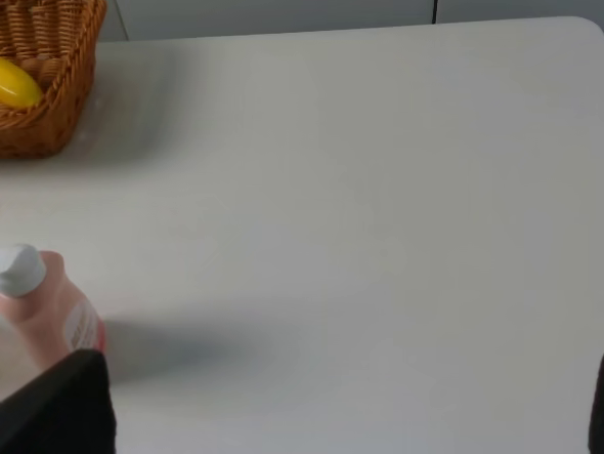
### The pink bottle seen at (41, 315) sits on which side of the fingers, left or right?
Left

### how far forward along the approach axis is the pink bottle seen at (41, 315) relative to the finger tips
203 mm

